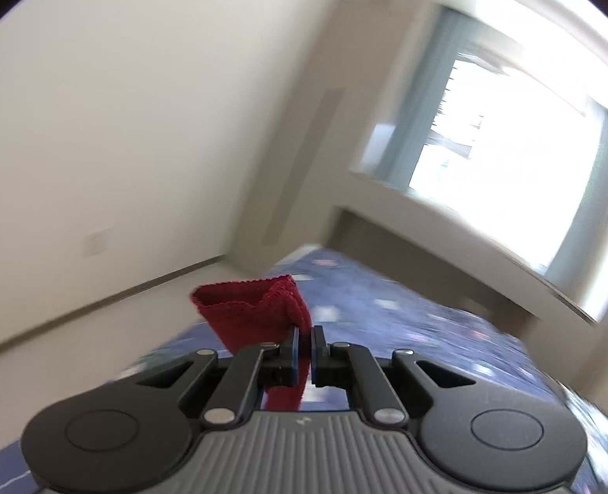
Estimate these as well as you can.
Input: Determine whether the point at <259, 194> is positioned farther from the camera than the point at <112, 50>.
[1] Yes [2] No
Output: 1
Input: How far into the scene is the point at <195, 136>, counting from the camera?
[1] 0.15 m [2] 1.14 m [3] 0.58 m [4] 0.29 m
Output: 2
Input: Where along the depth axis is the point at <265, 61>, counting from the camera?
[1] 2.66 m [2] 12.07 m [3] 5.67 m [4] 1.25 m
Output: 4
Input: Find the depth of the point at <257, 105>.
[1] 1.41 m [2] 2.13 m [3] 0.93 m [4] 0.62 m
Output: 1
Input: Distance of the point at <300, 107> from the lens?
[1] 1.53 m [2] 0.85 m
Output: 1
